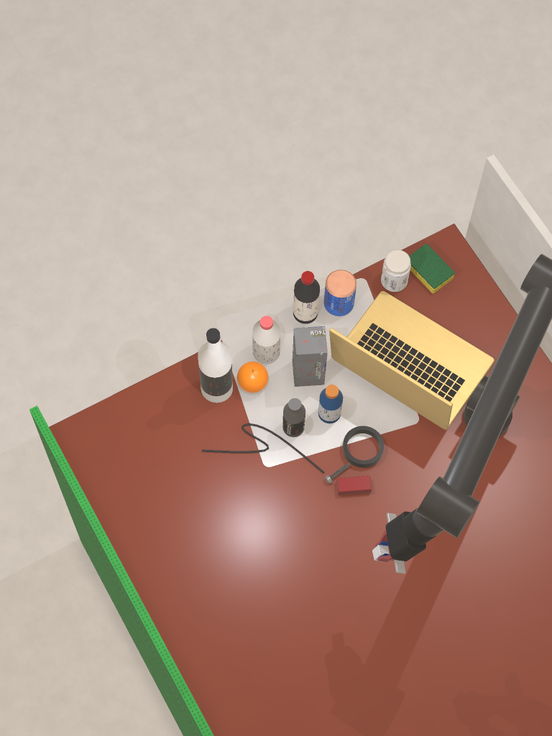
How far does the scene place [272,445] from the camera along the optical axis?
3362mm

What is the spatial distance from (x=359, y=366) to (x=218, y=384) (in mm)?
334

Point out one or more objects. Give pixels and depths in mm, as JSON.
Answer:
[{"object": "can", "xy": [340, 292], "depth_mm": 3400}, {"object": "bottle", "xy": [306, 298], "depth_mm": 3366}]

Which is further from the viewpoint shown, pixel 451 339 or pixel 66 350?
pixel 66 350

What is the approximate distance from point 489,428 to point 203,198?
2083mm

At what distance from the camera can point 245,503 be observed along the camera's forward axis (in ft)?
10.84

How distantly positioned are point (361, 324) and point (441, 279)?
0.745 ft

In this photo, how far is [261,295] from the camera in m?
4.54

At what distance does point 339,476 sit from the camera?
131.19 inches

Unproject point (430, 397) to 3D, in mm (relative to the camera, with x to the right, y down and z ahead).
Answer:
(344, 65, 3218)

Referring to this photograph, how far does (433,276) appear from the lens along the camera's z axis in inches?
138.15

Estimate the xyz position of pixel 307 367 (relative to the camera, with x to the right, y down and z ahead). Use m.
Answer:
(0.074, -0.001, 3.323)

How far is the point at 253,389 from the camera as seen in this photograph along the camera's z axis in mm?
3372

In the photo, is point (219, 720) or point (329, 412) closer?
point (219, 720)

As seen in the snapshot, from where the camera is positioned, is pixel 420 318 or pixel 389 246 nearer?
pixel 420 318

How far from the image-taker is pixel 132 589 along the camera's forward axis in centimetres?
310.1

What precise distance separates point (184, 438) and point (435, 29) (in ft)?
7.25

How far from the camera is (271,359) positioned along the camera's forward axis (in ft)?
11.23
